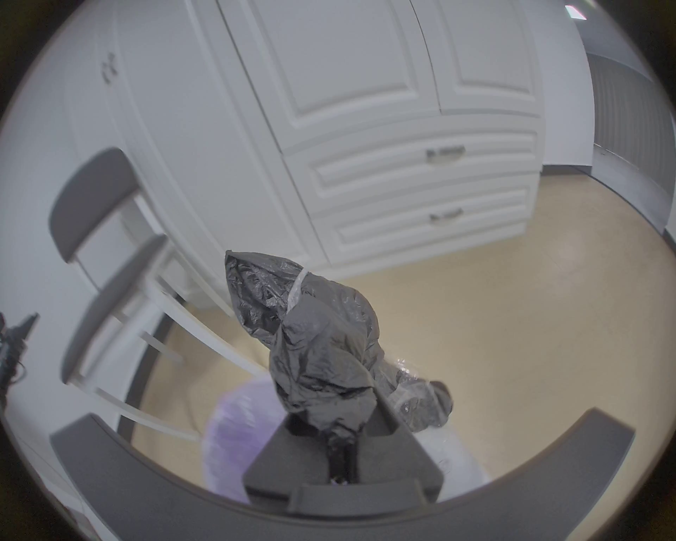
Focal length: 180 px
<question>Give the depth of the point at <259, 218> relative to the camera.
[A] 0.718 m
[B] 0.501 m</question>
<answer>[B]</answer>
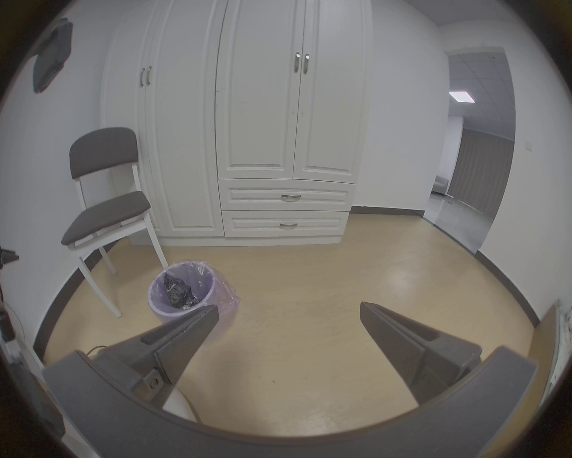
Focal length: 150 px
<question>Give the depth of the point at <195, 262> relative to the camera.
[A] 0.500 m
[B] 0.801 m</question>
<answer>[A]</answer>
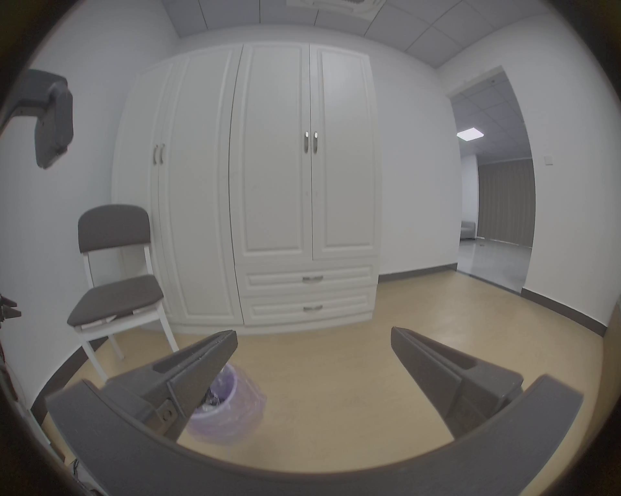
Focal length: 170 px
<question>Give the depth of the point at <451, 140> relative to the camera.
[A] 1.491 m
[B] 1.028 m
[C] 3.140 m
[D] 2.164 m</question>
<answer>[A]</answer>
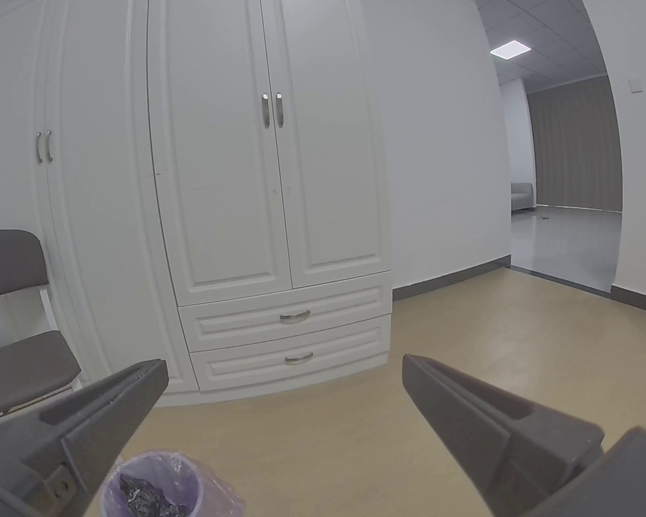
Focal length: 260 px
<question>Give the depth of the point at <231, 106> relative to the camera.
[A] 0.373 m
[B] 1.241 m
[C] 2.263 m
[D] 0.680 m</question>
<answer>[D]</answer>
